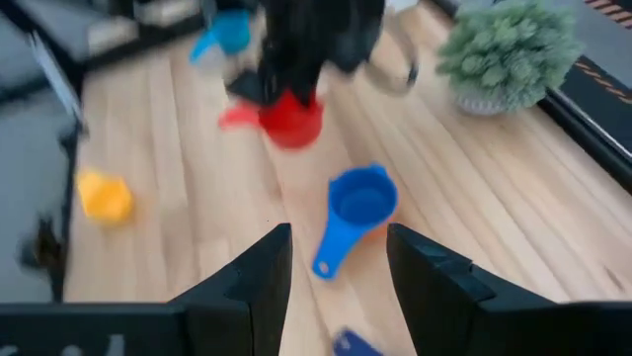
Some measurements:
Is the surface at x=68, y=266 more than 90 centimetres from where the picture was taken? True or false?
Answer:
false
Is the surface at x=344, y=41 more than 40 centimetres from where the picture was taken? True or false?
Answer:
false
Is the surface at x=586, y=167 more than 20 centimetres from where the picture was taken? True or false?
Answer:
true
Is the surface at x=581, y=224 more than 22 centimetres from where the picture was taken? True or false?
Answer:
true
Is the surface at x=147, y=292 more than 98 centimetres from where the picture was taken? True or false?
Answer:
false
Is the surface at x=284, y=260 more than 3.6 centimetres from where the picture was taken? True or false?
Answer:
true
